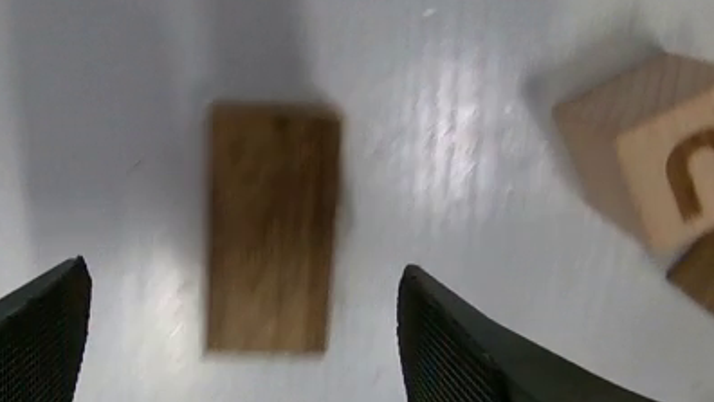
Turned a quarter turn counterclockwise, would the flat brown block at 271,229 sit above the tan cube at 668,148 in the picture?
A) no
B) yes
A
Keeping the flat brown block at 271,229 visible while masking the tan cube at 668,148, from which side of the image should a card slide in: left or right?
A) right
B) left
A
